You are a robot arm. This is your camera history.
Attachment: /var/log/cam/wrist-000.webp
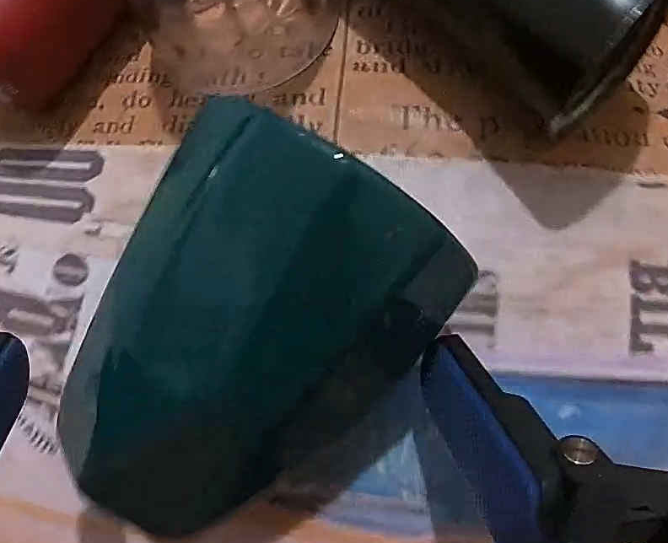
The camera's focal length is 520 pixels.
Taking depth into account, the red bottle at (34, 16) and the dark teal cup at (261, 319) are 14 centimeters apart.
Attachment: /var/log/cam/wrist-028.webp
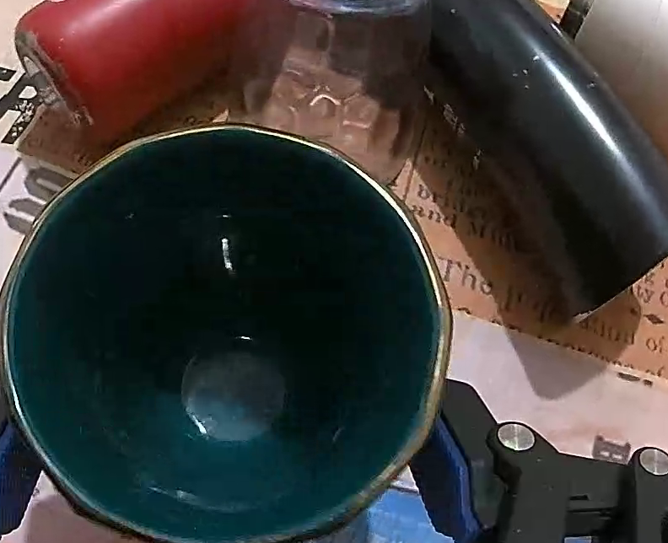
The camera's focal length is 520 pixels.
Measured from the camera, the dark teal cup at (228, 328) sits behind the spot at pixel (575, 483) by 5 centimeters.
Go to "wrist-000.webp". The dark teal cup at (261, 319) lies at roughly 8 centimeters from the camera.
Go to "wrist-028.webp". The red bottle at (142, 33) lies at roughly 15 centimeters from the camera.
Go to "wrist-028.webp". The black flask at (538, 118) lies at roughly 15 centimeters from the camera.
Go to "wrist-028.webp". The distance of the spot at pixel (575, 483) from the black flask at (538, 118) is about 11 centimeters.
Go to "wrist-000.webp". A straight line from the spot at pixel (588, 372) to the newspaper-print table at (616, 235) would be 4 centimeters long.
